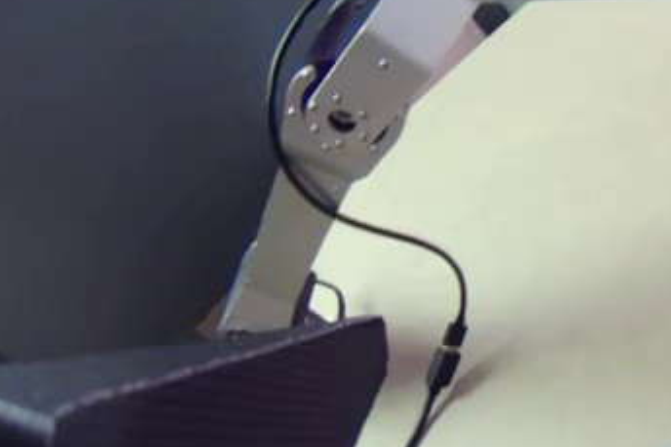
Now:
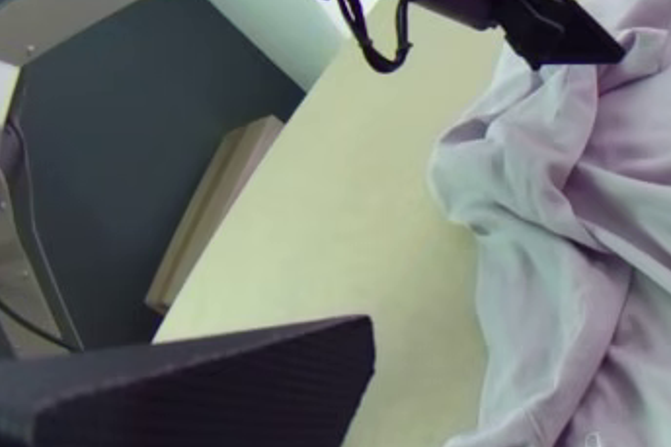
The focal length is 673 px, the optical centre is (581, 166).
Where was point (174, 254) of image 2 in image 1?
hidden
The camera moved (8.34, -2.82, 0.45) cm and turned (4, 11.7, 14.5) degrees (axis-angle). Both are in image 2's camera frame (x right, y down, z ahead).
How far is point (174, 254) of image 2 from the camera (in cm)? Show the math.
In image 1: hidden, so can't triangulate
Depth by eye ≈ 137.6 cm
